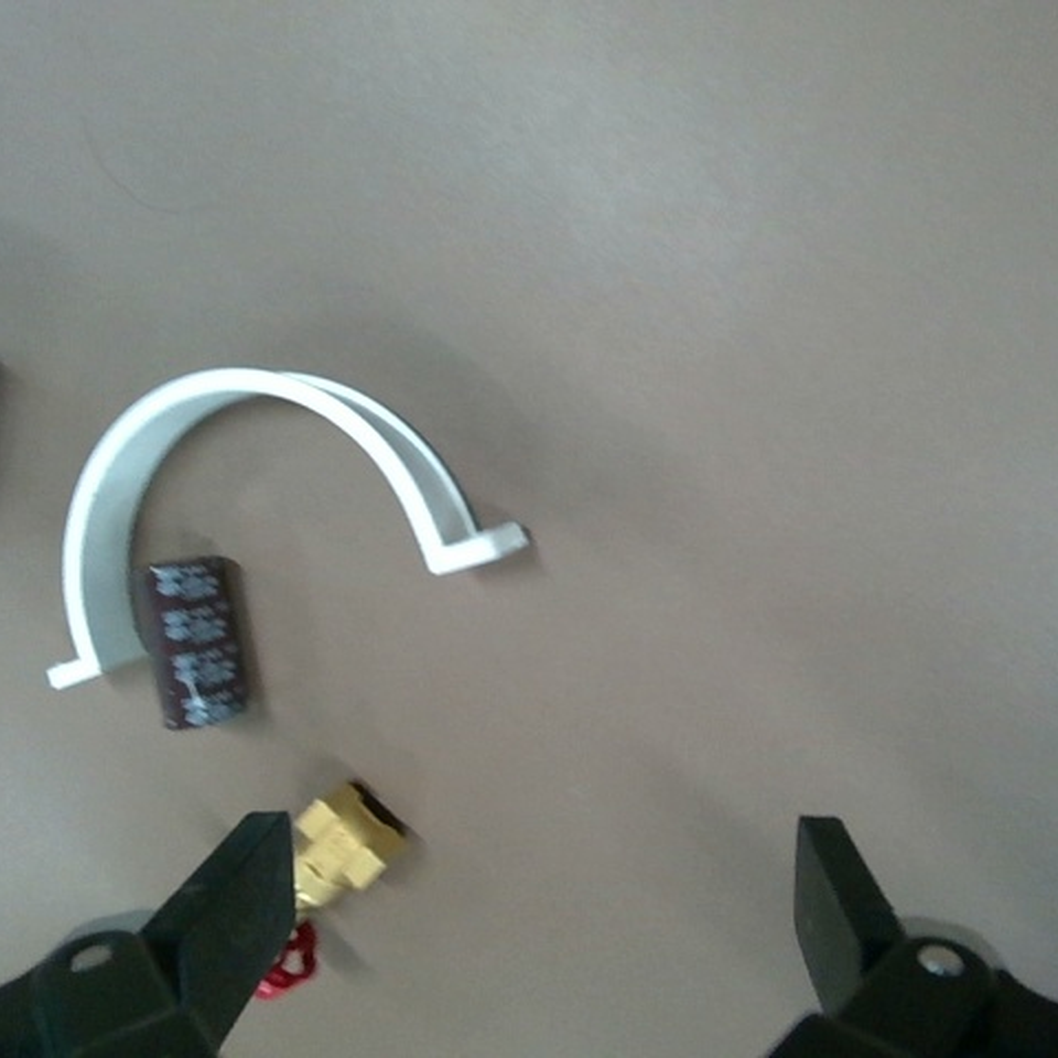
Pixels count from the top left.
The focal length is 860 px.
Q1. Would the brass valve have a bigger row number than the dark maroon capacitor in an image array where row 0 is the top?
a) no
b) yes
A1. b

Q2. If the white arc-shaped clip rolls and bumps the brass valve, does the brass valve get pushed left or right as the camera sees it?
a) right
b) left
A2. a

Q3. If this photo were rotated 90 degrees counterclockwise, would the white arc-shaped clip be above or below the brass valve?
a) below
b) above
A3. a

